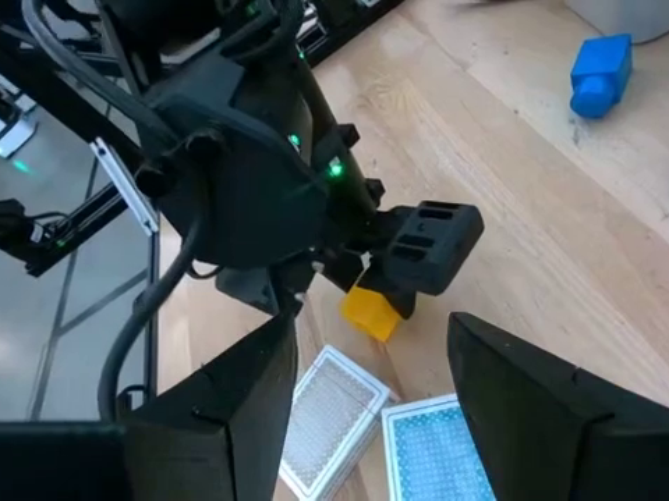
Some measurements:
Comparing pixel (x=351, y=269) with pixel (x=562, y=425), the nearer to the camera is pixel (x=562, y=425).
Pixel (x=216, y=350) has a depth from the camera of 42.3 centimeters.
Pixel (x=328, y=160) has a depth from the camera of 24.1 centimeters.
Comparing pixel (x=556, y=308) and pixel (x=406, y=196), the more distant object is pixel (x=406, y=196).
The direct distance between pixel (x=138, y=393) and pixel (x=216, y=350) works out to 9.9 centimeters.
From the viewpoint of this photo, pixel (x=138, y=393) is 44.2 centimeters away.
